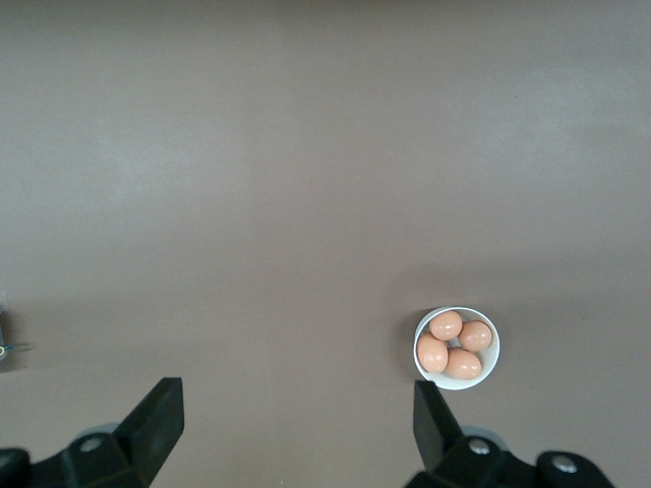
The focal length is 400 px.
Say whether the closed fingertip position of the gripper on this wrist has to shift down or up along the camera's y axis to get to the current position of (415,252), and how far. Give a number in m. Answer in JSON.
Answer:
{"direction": "up", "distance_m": 0.050}

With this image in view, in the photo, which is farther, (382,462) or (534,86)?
(382,462)

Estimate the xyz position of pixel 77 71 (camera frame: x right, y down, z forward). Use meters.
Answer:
(-0.344, -0.239, 0.536)

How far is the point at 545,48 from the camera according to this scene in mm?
533

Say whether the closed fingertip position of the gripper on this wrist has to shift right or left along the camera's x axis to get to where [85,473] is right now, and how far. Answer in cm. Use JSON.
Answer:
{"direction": "left", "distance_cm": 4.8}

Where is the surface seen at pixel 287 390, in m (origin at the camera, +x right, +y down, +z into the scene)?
(-0.061, 0.220, 0.594)

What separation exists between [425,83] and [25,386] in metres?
0.74

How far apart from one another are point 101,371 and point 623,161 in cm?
82.3

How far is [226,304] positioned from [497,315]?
401 mm

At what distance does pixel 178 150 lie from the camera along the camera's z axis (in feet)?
1.80

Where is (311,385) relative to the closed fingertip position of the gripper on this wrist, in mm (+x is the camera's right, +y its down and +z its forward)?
(-14, 152, 430)

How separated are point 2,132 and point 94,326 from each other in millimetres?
301

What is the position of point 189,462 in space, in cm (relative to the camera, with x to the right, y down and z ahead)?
(-21.5, 33.7, 60.8)

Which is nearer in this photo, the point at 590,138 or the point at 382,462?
the point at 590,138

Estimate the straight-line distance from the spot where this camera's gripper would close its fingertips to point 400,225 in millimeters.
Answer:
425

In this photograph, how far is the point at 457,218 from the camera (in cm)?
56.2

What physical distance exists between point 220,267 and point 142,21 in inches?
13.83

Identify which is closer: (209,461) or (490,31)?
(490,31)

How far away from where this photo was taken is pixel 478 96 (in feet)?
1.77

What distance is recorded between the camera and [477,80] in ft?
1.76

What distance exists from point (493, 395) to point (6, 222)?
76.4cm

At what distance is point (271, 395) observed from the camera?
595 millimetres

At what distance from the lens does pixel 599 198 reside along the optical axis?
1.833 ft

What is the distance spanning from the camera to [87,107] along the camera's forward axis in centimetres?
54.2

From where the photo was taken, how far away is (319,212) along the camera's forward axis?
56.1 centimetres
